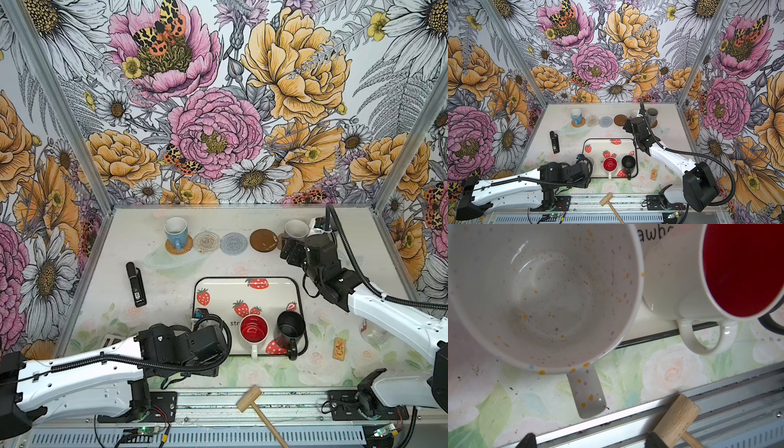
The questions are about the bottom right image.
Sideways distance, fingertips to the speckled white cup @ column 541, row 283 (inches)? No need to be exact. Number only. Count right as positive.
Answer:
-2
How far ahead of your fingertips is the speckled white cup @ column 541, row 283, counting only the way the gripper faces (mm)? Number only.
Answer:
108
